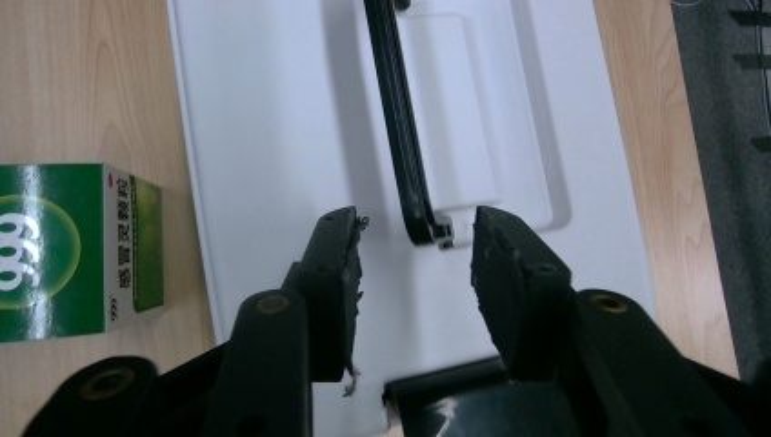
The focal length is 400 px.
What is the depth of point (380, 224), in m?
0.164
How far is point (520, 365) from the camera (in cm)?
7.9
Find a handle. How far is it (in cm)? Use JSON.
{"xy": [415, 199], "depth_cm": 13.4}
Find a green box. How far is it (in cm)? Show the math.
Location: (80, 250)
Opposite edges: (81, 164), (81, 334)
Size in pixels = 334 - 164 = 170 px
Physical size ≈ 8.3 cm
Distance from the camera = focal length · physical size / size in pixels = 400 · 8.3 / 170 = 19.5 cm
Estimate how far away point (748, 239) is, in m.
1.103
